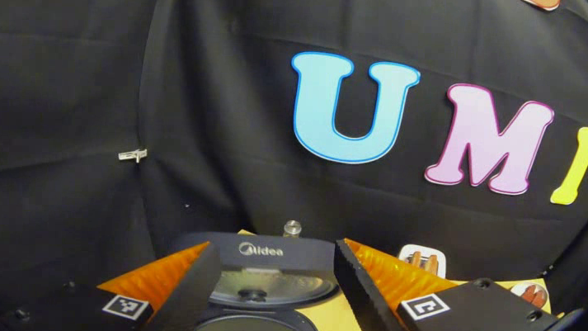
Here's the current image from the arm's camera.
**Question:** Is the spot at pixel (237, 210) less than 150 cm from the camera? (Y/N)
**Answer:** Y

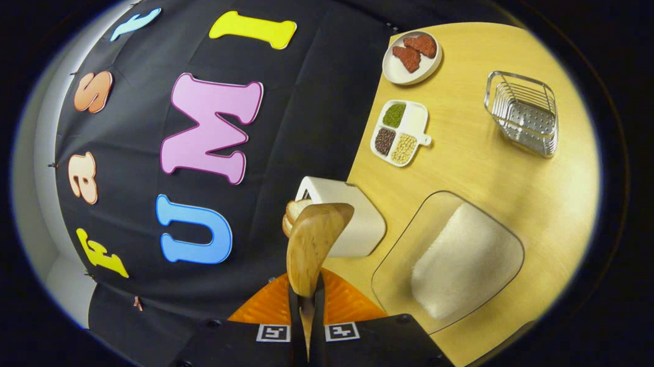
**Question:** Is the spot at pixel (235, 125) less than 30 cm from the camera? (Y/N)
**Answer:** N

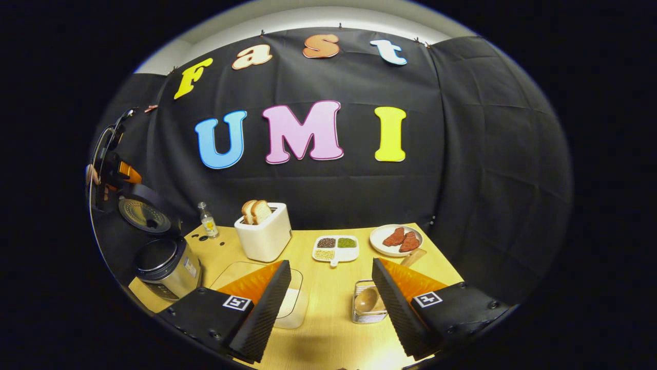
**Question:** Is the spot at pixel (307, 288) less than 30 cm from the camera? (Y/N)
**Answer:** N

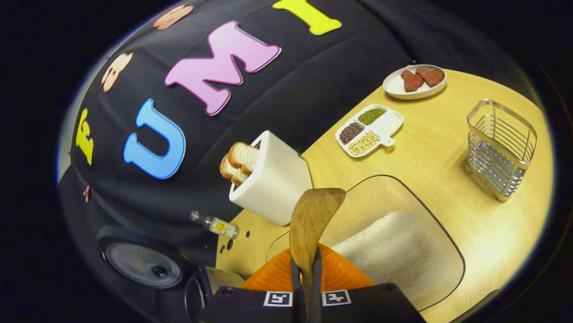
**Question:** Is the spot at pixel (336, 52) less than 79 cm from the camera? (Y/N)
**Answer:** Y

